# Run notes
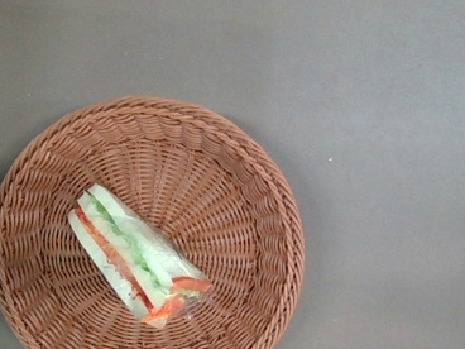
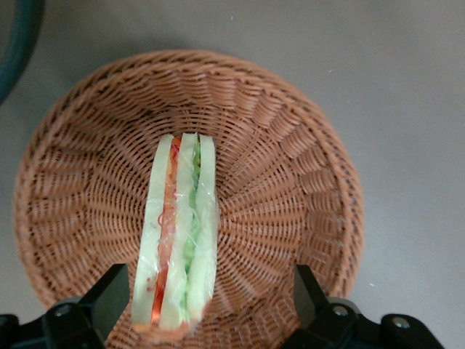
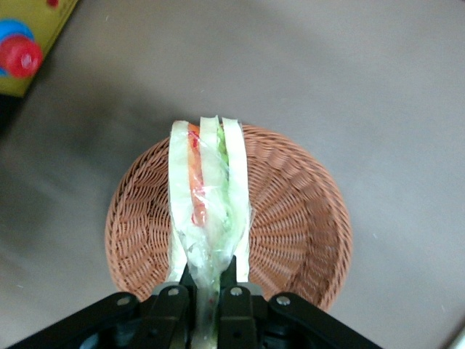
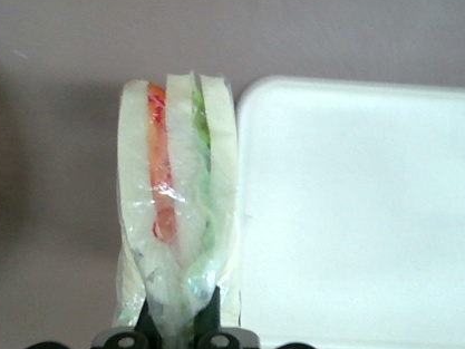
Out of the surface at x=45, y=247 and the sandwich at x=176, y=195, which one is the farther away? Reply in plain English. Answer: That would be the surface at x=45, y=247.
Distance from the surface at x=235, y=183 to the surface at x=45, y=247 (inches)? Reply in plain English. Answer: Straight line: 12.3 inches.
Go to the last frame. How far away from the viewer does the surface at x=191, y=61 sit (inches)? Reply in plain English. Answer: Estimated at 13.9 inches.
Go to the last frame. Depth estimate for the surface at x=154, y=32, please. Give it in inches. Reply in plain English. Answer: 13.7 inches or so.
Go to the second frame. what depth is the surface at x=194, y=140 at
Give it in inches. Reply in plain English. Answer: 9.5 inches, roughly.
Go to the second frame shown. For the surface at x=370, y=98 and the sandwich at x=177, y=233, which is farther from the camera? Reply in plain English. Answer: That would be the surface at x=370, y=98.
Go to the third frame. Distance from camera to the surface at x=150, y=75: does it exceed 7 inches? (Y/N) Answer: Y.
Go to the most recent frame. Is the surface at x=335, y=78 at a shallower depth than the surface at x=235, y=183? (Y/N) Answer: N.
